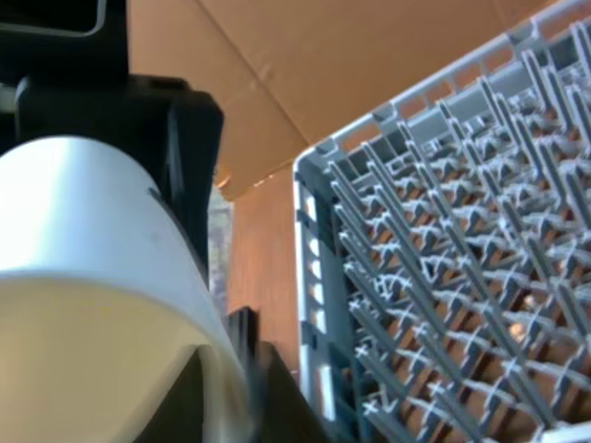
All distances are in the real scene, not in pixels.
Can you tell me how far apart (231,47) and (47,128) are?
0.706m

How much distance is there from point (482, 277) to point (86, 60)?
444mm

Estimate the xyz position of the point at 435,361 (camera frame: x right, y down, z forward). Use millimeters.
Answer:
(127, 129, 452)

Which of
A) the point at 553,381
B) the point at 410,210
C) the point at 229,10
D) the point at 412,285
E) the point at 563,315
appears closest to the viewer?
the point at 553,381

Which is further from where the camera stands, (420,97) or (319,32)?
(319,32)

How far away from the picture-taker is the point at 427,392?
454mm

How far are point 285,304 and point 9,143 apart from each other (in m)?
0.539

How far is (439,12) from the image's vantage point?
784 millimetres

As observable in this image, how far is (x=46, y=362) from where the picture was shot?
104 mm

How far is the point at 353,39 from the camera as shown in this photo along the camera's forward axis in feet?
2.627

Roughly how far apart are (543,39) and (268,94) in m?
0.425

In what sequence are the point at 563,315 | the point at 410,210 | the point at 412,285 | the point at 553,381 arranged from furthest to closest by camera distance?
the point at 410,210, the point at 412,285, the point at 563,315, the point at 553,381

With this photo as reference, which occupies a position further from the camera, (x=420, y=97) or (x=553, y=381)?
(x=420, y=97)

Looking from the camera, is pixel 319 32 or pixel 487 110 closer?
pixel 487 110

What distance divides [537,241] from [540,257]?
0.71 inches

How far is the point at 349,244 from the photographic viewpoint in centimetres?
57.2

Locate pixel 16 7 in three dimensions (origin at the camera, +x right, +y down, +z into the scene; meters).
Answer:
(-0.089, -0.069, 0.135)

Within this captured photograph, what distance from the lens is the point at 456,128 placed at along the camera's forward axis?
659 mm

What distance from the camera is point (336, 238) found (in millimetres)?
644

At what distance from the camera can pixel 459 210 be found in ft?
1.889

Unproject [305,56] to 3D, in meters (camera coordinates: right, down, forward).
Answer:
(0.015, -0.289, 0.812)

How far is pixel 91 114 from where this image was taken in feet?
0.488

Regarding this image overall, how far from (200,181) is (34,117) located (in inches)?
2.37
